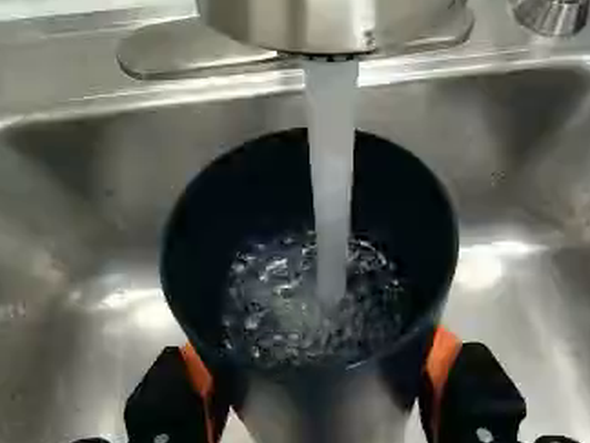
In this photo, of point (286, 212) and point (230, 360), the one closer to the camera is point (230, 360).
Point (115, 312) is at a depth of 17.0 inches.
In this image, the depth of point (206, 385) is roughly 5.6 inches.
